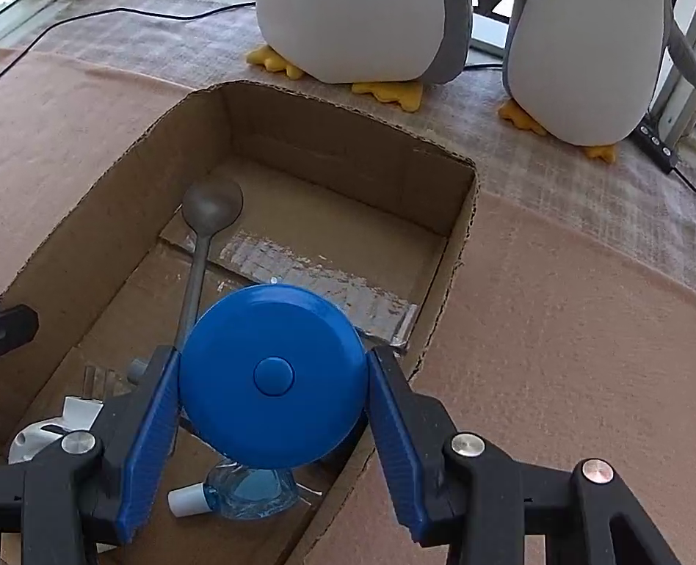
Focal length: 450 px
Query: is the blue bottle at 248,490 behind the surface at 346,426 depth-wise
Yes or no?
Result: Yes
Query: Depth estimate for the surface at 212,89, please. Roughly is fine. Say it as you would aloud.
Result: Twenty-four centimetres
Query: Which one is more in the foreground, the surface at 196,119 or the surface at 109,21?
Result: The surface at 196,119
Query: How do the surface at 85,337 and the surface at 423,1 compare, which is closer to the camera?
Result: The surface at 85,337
